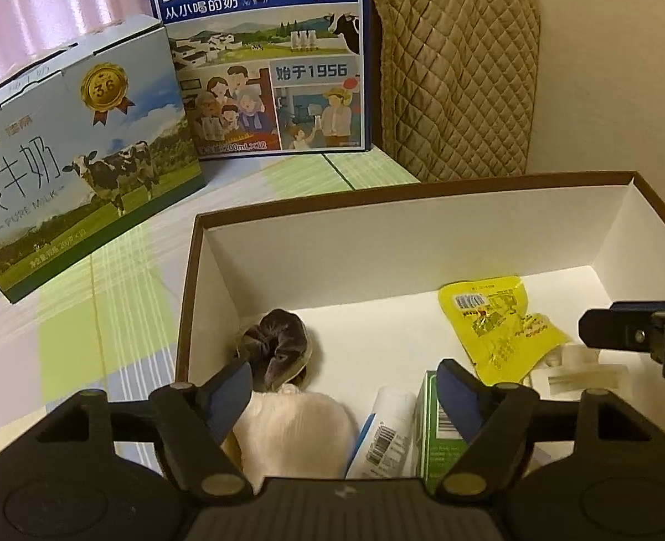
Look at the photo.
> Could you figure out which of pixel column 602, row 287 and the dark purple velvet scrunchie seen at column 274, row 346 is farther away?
pixel column 602, row 287
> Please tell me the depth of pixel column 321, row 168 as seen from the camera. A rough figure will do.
about 47 centimeters
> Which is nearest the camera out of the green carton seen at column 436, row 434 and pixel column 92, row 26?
the green carton seen at column 436, row 434
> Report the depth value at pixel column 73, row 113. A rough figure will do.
about 30 centimeters
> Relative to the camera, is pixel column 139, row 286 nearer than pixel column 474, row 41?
yes
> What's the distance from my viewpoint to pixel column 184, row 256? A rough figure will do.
about 39 centimeters
